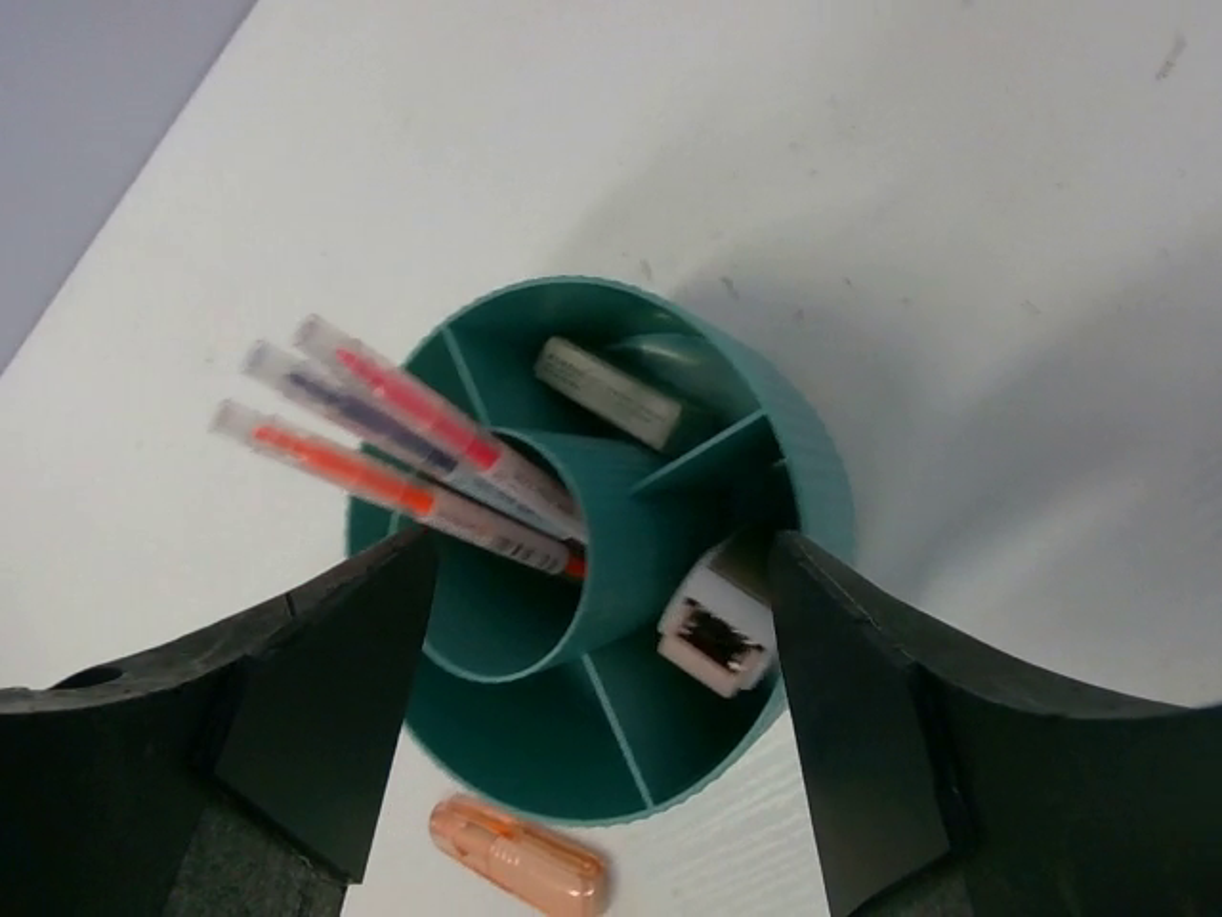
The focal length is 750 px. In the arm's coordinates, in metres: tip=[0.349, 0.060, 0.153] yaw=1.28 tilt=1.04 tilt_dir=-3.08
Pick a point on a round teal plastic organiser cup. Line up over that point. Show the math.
Round teal plastic organiser cup: at (548, 705)
Where the gripper would land: (712, 539)
Gap right in the image ≈ -0.078 m
Gap up in the image ≈ -0.061 m
Image right, in the arm's axes = (cos(yaw), sin(yaw)) = (cos(1.28), sin(1.28)) = (0.287, 0.958)
Image up, in the arm's axes = (-sin(yaw), cos(yaw)) = (-0.958, 0.287)
Move = gap right × image right + gap up × image up = -0.078 × (0.287, 0.958) + (-0.061) × (-0.958, 0.287) = (0.036, -0.092) m
New position = tip + move = (0.349, 0.060) + (0.036, -0.092) = (0.385, -0.032) m
Length of the move = √(0.036² + (-0.092)²) = 0.099 m
Lined up before the move (within 0.02 m)? 0.099 ≥ 0.02, so no
